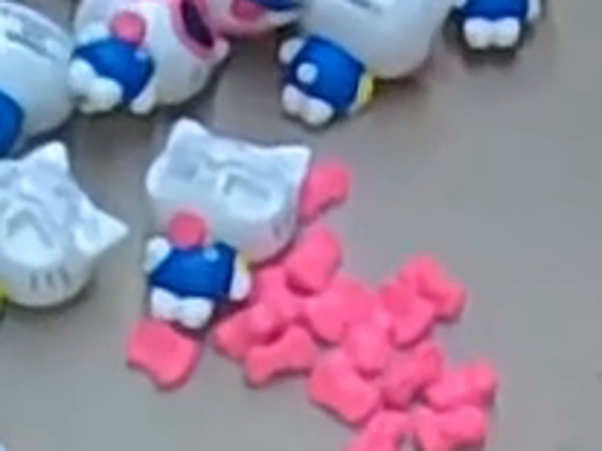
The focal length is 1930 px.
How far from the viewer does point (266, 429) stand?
1.026ft

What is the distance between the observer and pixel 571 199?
0.339 meters

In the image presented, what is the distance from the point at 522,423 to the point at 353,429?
2.7 centimetres

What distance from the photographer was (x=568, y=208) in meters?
0.338

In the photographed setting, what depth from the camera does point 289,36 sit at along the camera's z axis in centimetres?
35.5

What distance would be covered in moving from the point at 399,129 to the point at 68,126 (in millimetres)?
60

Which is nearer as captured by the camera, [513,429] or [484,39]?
[513,429]

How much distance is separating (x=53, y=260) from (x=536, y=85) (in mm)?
99

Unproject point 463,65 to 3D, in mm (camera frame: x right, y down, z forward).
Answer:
(31, -30, 362)

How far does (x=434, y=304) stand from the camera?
32.3 centimetres

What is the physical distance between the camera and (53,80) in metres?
0.341

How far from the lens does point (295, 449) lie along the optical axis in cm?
31.0

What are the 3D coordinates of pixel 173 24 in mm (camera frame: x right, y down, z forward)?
(-23, -36, 344)

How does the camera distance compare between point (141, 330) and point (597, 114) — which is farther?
point (597, 114)

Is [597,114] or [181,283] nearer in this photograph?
[181,283]

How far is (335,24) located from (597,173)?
5.4 centimetres

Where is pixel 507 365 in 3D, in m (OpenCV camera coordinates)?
(0.034, 0.023, 0.317)

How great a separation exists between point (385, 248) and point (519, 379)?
0.114 feet

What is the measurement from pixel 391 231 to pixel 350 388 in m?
0.033

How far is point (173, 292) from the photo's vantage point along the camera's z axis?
12.57 inches

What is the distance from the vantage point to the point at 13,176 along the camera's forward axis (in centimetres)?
32.3
